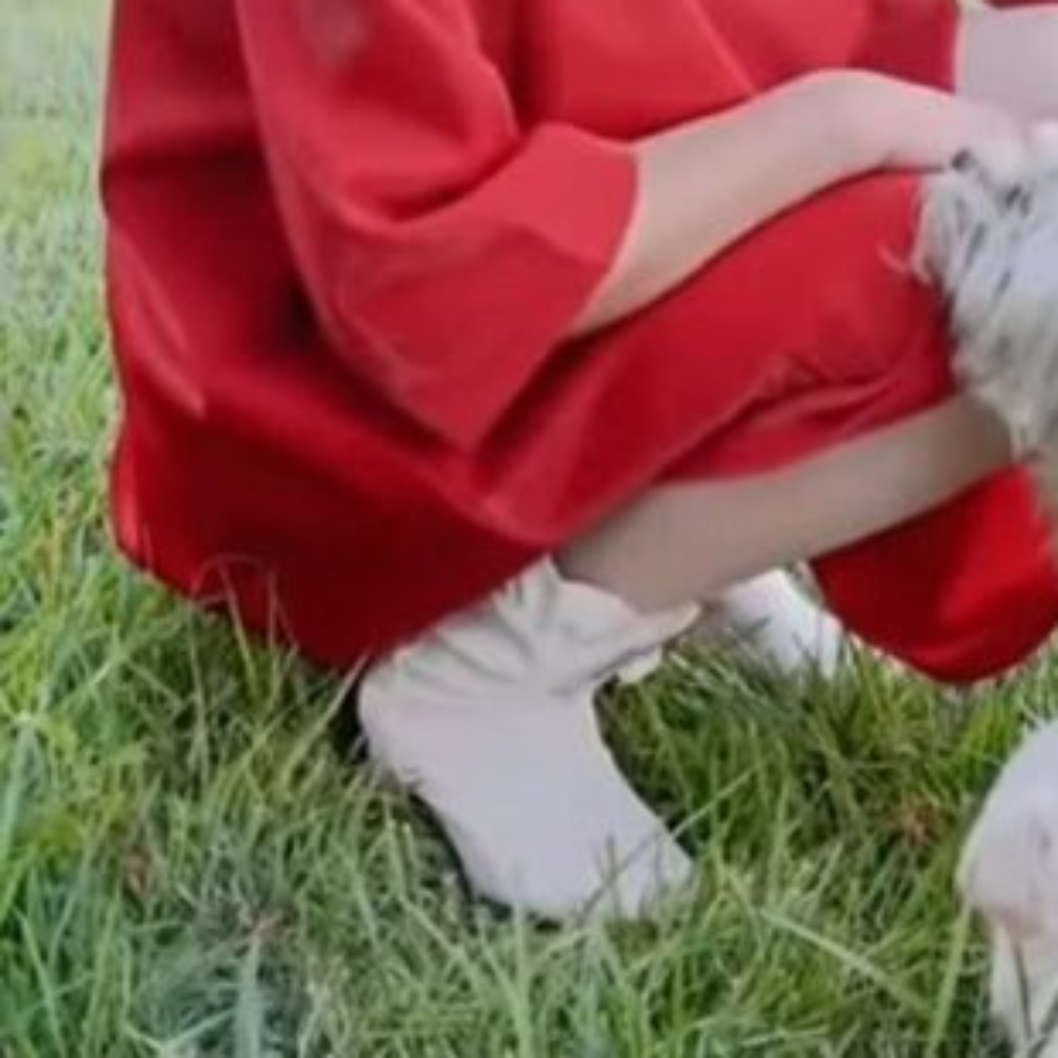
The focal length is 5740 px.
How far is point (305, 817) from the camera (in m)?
3.04
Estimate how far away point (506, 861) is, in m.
3.03
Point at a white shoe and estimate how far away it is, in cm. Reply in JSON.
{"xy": [530, 749], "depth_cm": 307.5}
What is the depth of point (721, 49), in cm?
301.6
